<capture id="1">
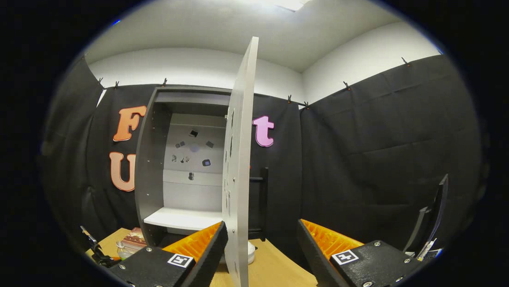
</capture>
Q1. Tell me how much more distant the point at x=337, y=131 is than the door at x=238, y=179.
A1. ~84.2 cm

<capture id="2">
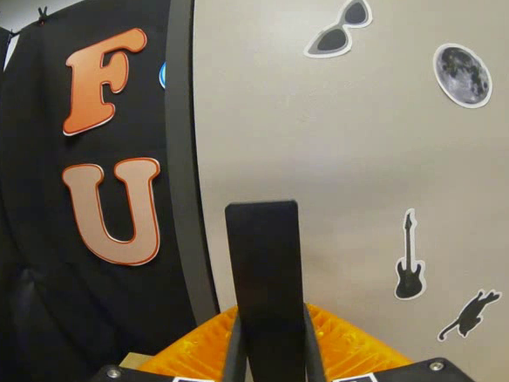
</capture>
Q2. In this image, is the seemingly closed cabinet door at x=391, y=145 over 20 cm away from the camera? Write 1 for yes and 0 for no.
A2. 0

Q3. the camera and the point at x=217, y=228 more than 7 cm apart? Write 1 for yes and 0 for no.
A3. 1

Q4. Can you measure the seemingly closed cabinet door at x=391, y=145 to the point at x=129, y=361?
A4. ~96.8 cm

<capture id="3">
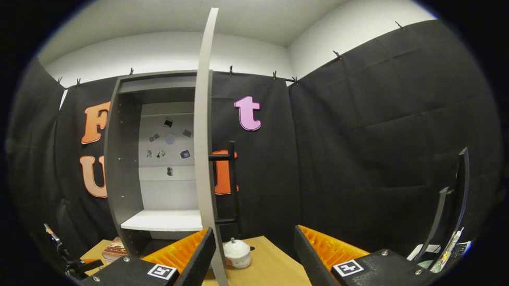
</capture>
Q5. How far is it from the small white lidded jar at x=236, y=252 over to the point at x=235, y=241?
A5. ~6.9 cm

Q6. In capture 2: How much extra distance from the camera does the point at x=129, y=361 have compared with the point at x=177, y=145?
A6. ~50.9 cm

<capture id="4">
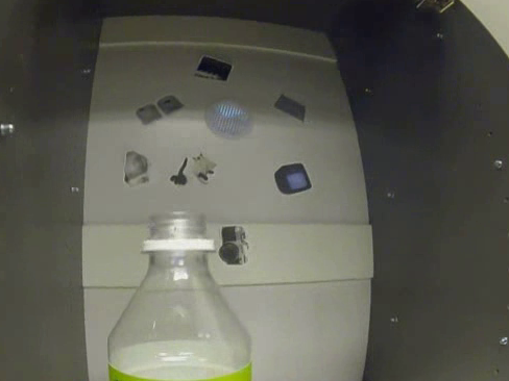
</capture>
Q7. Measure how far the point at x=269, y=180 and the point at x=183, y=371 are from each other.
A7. ~33.9 cm

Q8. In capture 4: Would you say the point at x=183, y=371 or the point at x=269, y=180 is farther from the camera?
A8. the point at x=269, y=180

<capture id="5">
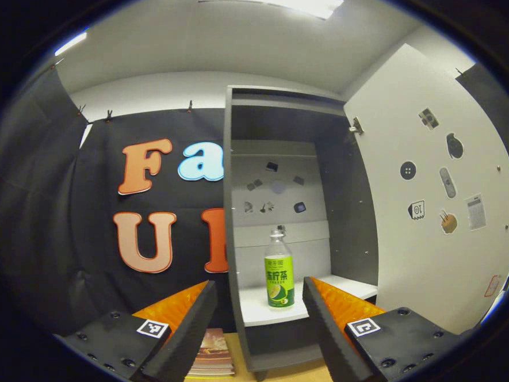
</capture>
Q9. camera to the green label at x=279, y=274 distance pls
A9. ~35.0 cm

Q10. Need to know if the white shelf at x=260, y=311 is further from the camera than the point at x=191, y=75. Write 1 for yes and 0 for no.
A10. 0

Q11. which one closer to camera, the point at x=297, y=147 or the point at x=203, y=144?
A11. the point at x=297, y=147

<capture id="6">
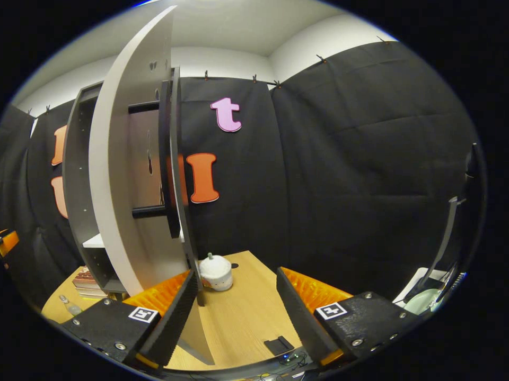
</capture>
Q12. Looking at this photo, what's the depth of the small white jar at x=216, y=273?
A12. ~57.9 cm

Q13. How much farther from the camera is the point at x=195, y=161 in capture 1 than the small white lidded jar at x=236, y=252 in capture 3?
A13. 22.7 cm

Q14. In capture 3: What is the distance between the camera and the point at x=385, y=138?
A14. ~66.1 cm

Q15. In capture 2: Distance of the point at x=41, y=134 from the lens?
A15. ~67.9 cm

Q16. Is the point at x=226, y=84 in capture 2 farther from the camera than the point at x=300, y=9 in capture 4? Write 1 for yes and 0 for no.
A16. 0

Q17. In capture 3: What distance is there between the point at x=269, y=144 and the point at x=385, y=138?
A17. ~81.4 cm

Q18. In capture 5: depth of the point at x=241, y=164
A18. ~71.8 cm

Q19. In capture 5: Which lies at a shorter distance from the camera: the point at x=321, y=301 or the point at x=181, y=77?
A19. the point at x=321, y=301

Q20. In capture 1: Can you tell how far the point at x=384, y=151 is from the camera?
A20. ~61.9 cm

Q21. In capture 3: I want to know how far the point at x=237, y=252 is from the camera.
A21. ~59.6 cm

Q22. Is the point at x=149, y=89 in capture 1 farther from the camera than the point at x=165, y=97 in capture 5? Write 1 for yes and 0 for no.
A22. 0

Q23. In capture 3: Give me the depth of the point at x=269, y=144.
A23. ~125.5 cm

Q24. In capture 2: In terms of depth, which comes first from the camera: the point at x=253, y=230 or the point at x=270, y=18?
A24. the point at x=253, y=230

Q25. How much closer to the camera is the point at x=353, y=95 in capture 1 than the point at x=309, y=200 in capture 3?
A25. 24.3 cm

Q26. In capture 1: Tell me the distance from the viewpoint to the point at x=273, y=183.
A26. ~117.9 cm

